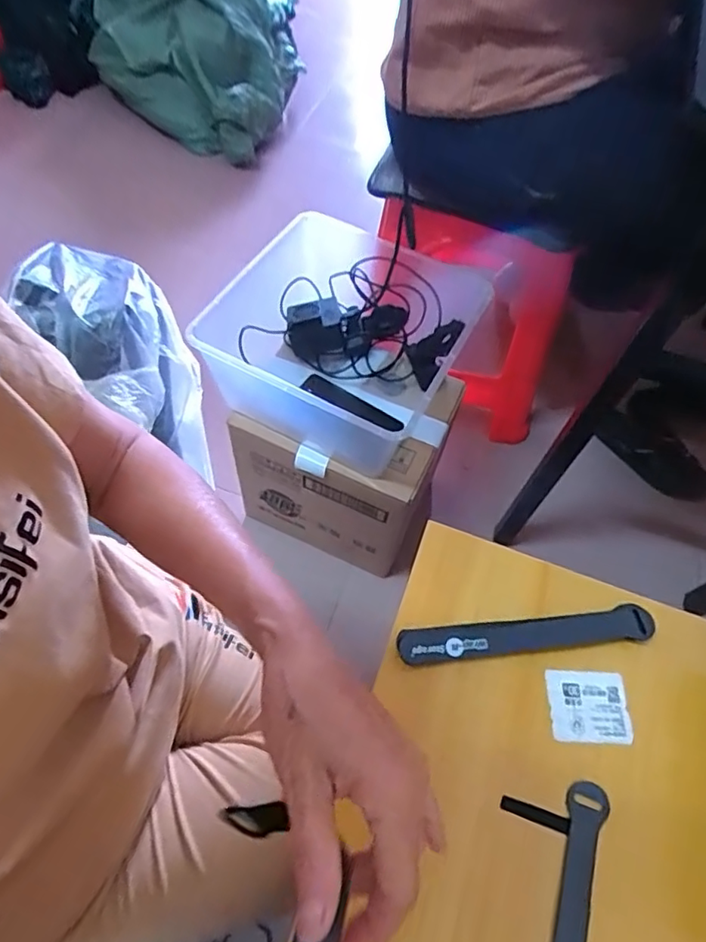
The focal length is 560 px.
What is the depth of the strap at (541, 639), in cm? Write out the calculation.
Edge pixels: (396, 649), (653, 620)
Actual size ≈ 19.9 cm
Apparent size = √((653 - 396)² + (649 - 620)²) = 259 px
Distance = focal length × actual size / apparent size = 560 × 19.9 / 259 = 43.0 cm
